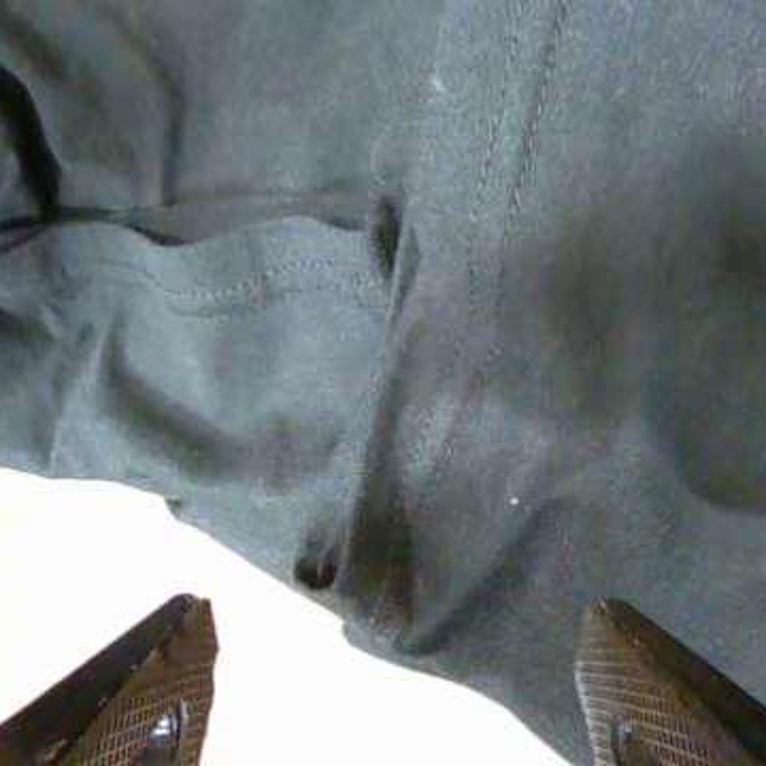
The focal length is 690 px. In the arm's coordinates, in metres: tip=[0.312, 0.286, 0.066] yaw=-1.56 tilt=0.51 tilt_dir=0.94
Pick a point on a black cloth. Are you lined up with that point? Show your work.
Black cloth: pixel (545, 298)
Where the gripper would land: (502, 519)
Gap right in the picture ~ 0.007 m
Gap up in the picture ~ 0.045 m
Picture right, in the arm's axes = (cos(yaw), sin(yaw)) = (cos(-1.56), sin(-1.56)) = (0.011, -1.000)
Picture up, in the arm's axes = (-sin(yaw), cos(yaw)) = (1.000, 0.011)
Move = gap right * picture right + gap up * picture up = 0.007 * (0.011, -1.000) + 0.045 * (1.000, 0.011) = (0.045, -0.007) m
Goal = tip + move = (0.312, 0.286) + (0.045, -0.007) = (0.357, 0.279) m
Length of the move = sqrt(0.045**2 + (-0.007)**2) = 0.046 m
Lined up (within 0.02 m)? 0.046 >= 0.02, so no
